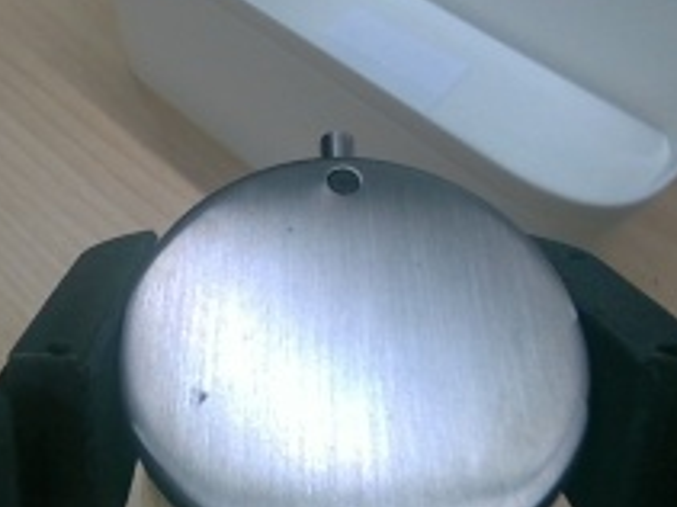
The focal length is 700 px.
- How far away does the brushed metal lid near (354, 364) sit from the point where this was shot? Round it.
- 0.06 m
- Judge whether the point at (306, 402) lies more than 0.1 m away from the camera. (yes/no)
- No
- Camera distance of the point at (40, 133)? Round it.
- 0.31 m
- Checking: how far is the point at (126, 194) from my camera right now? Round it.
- 0.30 m
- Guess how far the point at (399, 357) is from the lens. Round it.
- 0.06 m
